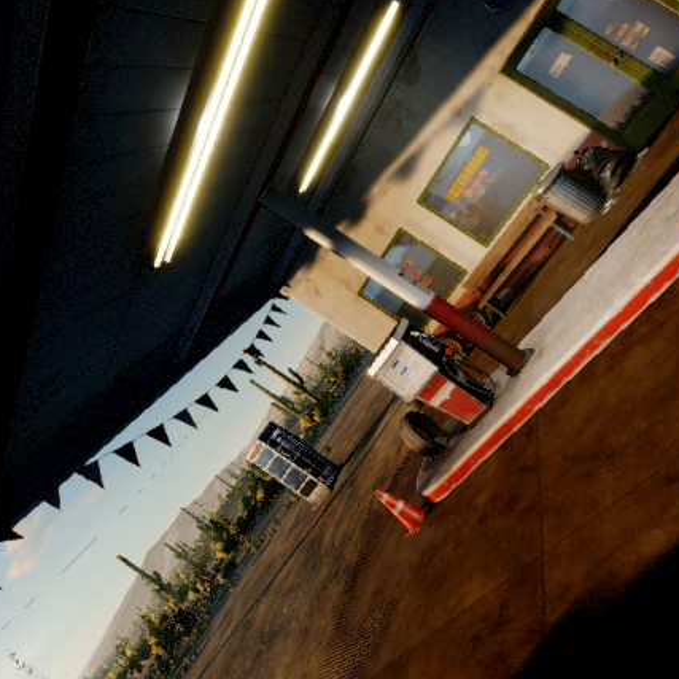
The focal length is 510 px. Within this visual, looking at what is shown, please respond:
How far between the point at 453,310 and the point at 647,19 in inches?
215

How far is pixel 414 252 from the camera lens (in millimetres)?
10082

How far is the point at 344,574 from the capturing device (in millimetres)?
8697

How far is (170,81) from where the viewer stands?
363 centimetres

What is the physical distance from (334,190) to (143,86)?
674 centimetres

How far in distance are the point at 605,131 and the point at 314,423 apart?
36.9m

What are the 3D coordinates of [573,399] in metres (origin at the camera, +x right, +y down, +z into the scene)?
(2.29, 0.59, 5.14)

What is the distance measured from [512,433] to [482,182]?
5056mm

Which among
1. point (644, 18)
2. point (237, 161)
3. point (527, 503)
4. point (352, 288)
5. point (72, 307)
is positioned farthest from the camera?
point (352, 288)

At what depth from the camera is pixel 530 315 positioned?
8.11 m

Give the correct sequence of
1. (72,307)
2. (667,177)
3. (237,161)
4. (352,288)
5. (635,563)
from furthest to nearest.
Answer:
(352,288) → (667,177) → (237,161) → (72,307) → (635,563)

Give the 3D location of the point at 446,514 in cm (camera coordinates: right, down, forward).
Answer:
(128, 212, 630)

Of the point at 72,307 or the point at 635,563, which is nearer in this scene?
the point at 635,563

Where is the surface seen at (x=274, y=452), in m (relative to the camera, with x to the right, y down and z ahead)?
(-2.00, 3.40, 15.41)

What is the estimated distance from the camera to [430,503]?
705 cm

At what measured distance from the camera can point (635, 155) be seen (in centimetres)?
823

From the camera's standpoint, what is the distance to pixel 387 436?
12746 millimetres

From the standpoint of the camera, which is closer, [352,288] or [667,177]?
[667,177]

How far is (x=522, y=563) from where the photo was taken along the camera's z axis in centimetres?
429

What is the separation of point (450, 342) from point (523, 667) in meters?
7.48

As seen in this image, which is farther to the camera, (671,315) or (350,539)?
(350,539)

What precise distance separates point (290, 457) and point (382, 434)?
4.21 metres

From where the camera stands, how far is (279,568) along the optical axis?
15095 millimetres
